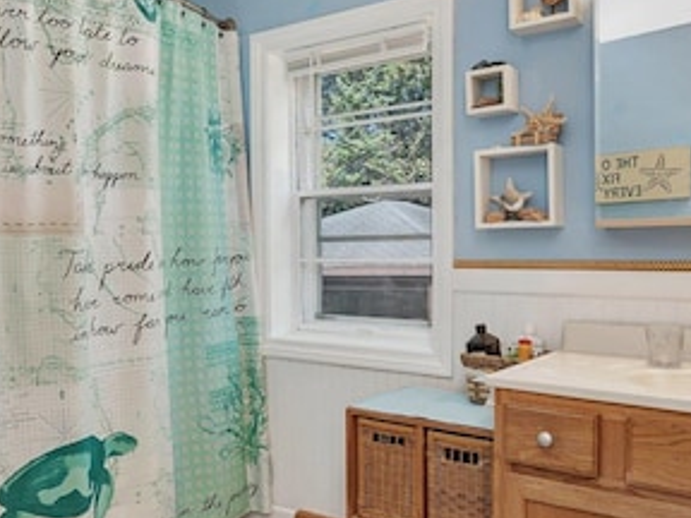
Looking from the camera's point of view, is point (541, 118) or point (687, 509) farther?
point (541, 118)

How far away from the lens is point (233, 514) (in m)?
2.74

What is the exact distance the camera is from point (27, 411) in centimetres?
201

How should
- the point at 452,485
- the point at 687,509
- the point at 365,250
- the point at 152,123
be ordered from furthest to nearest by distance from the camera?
the point at 365,250, the point at 152,123, the point at 452,485, the point at 687,509

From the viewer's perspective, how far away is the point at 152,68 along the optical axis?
2.41 m

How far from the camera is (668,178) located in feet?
6.50

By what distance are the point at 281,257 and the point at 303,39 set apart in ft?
3.03

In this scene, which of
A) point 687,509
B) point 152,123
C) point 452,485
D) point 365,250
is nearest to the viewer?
point 687,509

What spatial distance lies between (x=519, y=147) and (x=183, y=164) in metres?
1.24

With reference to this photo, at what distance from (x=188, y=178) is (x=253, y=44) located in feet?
2.28

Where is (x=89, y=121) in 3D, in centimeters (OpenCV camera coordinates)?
(-87, -47, 219)

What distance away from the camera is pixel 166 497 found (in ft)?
8.04

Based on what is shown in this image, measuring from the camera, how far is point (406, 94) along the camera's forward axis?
2695 millimetres

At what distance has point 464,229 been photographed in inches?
93.9

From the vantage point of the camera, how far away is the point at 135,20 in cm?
237

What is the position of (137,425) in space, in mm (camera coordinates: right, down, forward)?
(-751, 594, 2347)

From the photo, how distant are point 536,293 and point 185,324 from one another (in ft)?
4.23

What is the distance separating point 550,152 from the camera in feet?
7.01

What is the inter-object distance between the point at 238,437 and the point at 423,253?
3.53ft

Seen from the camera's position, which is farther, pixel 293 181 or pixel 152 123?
pixel 293 181

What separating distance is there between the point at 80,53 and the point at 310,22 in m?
0.94

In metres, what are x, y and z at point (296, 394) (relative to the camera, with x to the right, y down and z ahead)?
(-0.22, 0.56, 2.80)

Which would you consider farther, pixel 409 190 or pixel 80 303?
pixel 409 190
